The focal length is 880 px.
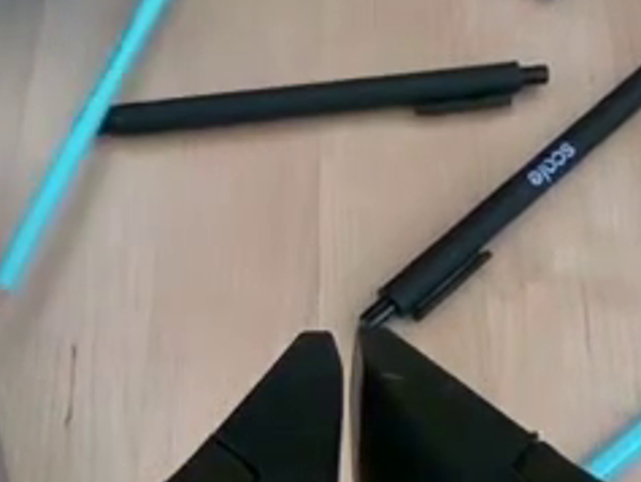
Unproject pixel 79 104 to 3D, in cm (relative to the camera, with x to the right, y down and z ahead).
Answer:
(-7.7, -4.3, 27.2)

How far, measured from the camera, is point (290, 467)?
6.9 centimetres

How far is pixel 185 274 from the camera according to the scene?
24.9cm

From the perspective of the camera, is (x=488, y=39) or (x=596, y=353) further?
(x=488, y=39)

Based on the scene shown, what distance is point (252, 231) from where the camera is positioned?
0.256 meters

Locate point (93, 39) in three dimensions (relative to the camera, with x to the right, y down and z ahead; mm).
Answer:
(-76, -67, 284)

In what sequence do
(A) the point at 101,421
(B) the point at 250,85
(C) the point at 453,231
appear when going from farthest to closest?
(B) the point at 250,85 > (C) the point at 453,231 > (A) the point at 101,421

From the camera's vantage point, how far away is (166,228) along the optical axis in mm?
255

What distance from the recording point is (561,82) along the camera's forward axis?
0.929 ft

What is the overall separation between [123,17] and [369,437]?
232mm

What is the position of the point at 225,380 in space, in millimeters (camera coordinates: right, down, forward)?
(-26, 37, 236)

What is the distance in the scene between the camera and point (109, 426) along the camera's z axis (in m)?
0.229

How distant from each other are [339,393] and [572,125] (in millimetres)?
202

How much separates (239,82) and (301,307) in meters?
0.079

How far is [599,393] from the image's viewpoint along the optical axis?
9.43 inches

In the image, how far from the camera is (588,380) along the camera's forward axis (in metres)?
0.241

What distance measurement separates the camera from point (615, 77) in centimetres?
28.5

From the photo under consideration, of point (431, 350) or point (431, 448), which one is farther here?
point (431, 350)

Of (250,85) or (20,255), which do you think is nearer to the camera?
(20,255)

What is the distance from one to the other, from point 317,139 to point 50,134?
0.083 meters

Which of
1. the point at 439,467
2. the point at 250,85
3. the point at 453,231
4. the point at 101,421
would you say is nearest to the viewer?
the point at 439,467

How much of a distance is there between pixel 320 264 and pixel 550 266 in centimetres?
6.6

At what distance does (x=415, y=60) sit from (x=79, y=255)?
0.403ft
